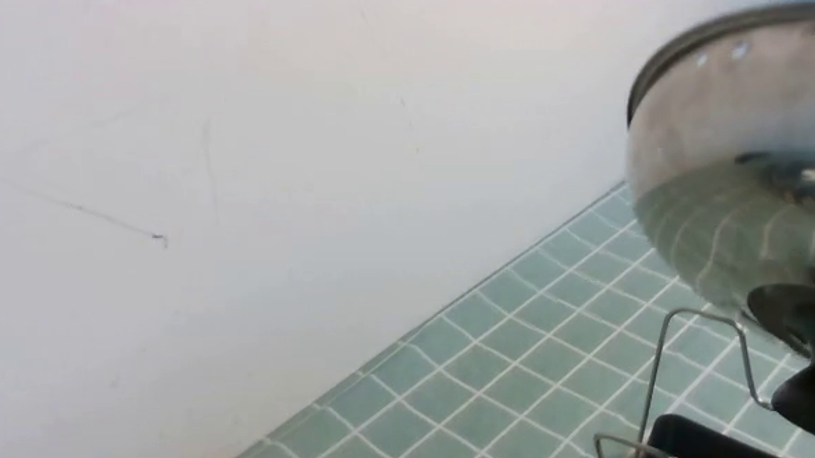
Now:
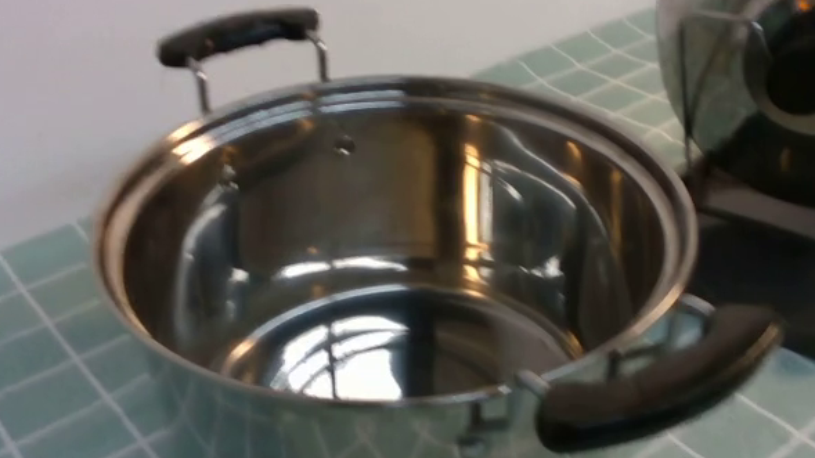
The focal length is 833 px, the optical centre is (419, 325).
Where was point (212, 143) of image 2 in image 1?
out of view
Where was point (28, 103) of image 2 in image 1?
out of view
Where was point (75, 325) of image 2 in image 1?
out of view
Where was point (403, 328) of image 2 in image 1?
out of view
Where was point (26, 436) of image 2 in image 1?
out of view
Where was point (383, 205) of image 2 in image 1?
out of view
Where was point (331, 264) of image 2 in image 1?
out of view
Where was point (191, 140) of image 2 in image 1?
out of view
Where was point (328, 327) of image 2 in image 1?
out of view
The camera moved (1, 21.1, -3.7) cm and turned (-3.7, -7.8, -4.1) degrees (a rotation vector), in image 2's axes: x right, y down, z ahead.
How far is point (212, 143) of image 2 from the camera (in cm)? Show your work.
Same point in image 1: out of view, so can't triangulate
Depth ≈ 39.8 cm
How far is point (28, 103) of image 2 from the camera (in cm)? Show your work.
Same point in image 1: out of view, so can't triangulate
Depth ≈ 48.9 cm
